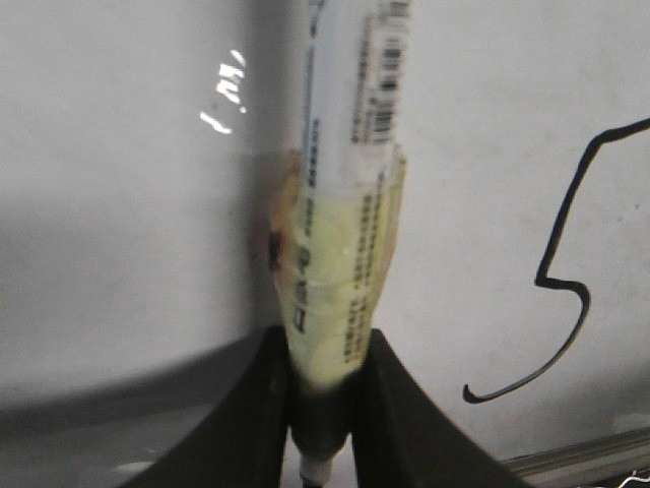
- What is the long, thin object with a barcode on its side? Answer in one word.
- Marker
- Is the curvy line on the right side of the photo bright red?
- No, the curvy line is black.
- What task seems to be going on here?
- Drawing on a whiteboard
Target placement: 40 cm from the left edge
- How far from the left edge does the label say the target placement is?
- The label says the target placement is 40 cm from the left edge.
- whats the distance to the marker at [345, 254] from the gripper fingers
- 4.4 centimeters
